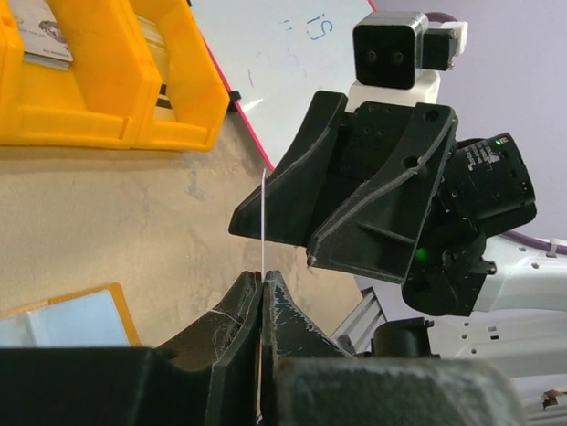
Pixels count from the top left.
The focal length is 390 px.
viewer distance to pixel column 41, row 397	3.1 cm.
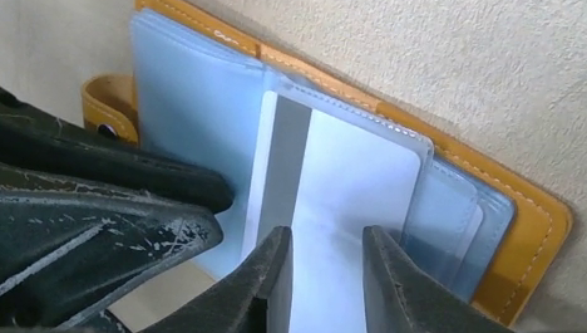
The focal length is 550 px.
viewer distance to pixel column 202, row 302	9.4 cm.
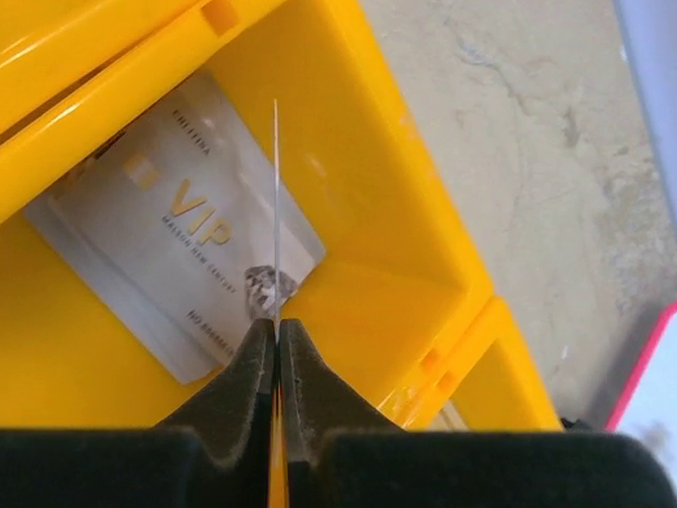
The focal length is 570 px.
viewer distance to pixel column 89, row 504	3.0 cm.
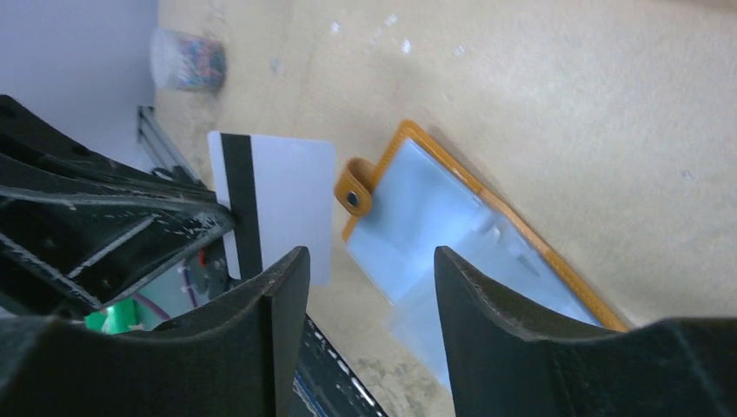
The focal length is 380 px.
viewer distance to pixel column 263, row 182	16.8 cm.
